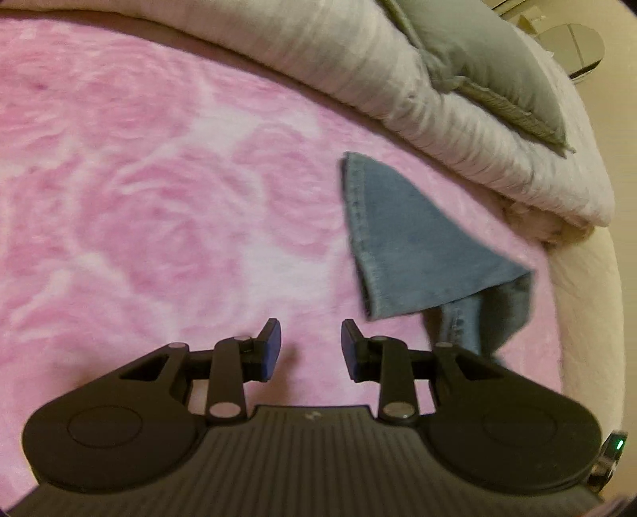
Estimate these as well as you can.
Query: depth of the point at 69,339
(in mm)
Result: 135 millimeters
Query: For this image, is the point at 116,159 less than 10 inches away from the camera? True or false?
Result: true
